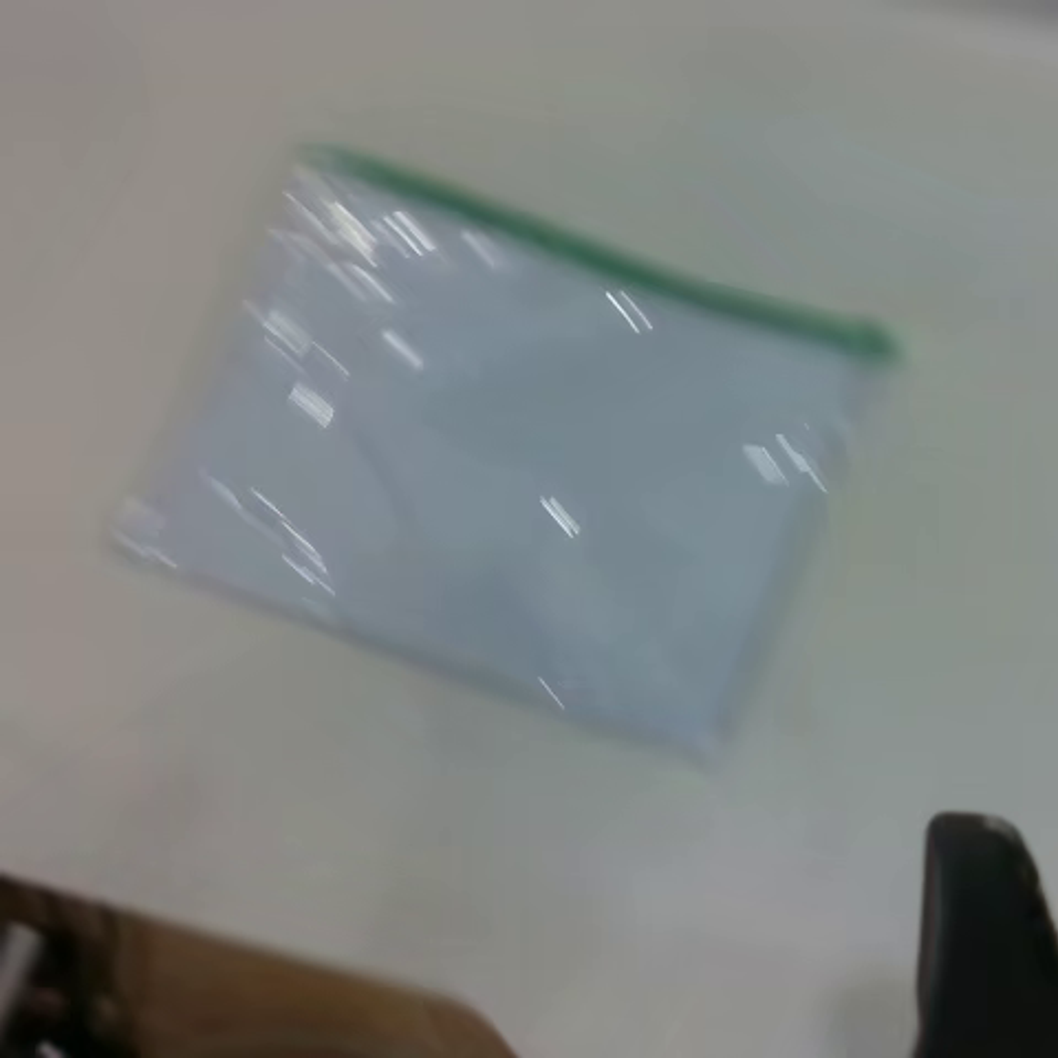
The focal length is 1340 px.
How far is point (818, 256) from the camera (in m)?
0.651
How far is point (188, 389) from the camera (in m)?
0.643
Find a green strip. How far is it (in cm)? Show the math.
Location: (860, 336)
Endpoints: (302, 155), (897, 351)
Span in the image = sqrt((897 - 302)^2 + (351 - 155)^2) = 626 px
Real span ≈ 31.4 cm
Depth = focal length * real span / span in the image = 1340 * 31.4 / 626 = 67.2 cm
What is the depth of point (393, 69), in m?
0.695
